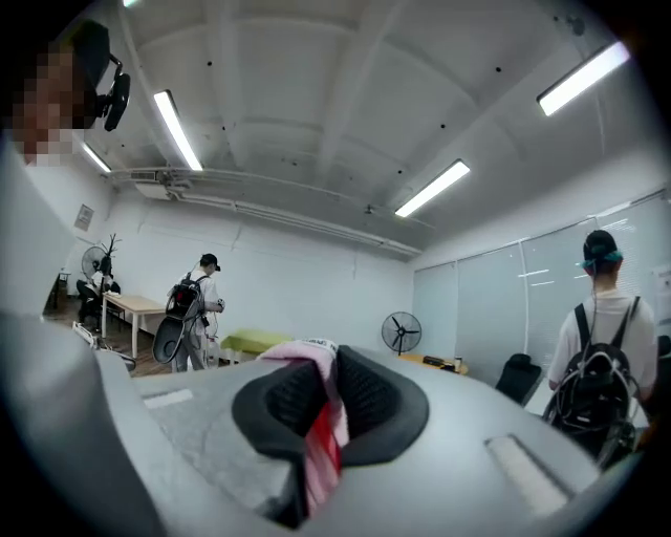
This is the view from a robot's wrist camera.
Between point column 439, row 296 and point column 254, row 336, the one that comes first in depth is point column 254, row 336.
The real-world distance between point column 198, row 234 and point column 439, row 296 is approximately 16.5 ft.
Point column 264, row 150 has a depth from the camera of 7.9 ft.
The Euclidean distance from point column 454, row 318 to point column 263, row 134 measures 14.8 ft.
